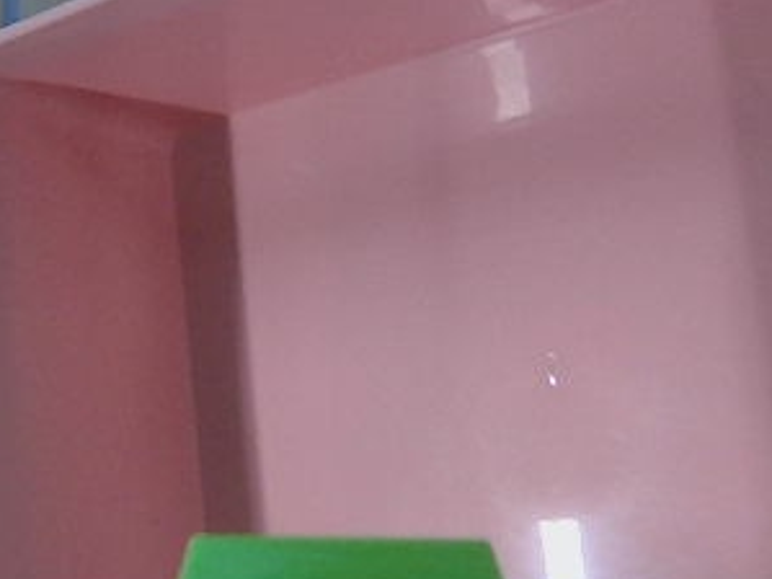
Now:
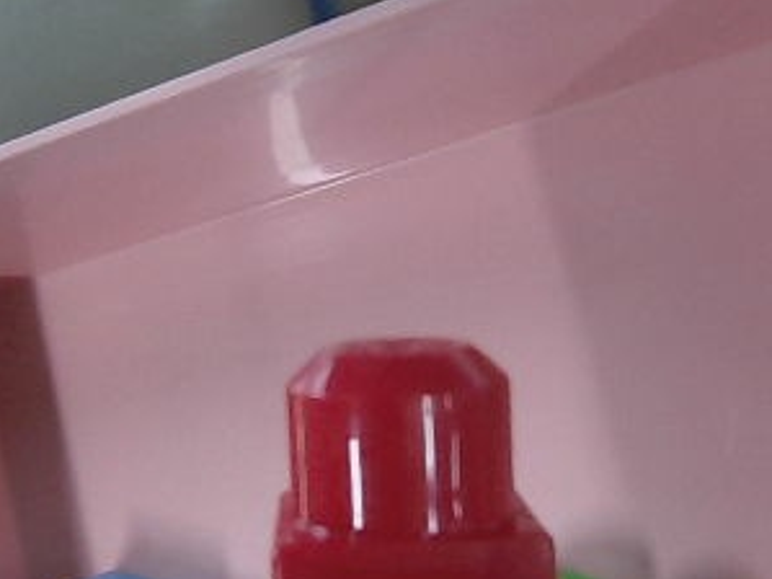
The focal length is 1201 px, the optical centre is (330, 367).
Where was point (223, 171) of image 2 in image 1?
[409, 2]
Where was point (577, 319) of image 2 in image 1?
[742, 172]
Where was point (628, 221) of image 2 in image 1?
out of view
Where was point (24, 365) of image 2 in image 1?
[213, 198]
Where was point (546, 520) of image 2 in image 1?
[687, 371]
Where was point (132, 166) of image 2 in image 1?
out of view
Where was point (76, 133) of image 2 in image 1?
out of view
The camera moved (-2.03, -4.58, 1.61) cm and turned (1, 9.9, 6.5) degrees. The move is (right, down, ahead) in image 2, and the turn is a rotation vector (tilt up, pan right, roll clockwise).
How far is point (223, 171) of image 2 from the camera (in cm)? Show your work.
Same point in image 1: (409, 2)
Lens distortion: small
Corrected for the turn = (409, 2) rotated by (-1, -9.9, -6.5) degrees = (161, 28)
Disparity in y = 28 - 171 = -143 px
Pixels from centre = 28 - 367 = -339 px
Depth = (focal length * move down - pixels from centre * move ahead) / disparity = (1201 * (-4.58) - (-339) * 1.61) / (-143) = (-5500.58 - (-545.79)) / (-143) = -4954.79 / (-143) = 34.6 cm
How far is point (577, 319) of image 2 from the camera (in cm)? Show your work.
Same point in image 1: (742, 172)
Lens distortion: small
Corrected for the turn = (742, 172) rotated by (-1, -9.9, -6.5) degrees = (498, 169)
Disparity in y = 169 - 319 = -150 px
Pixels from centre = 169 - 367 = -198 px
Depth = (focal length * move down - pixels from centre * move ahead) / disparity = (1201 * (-4.58) - (-198) * 1.61) / (-150) = (-5500.58 - (-318.78)) / (-150) = -5181.8 / (-150) = 34.5 cm
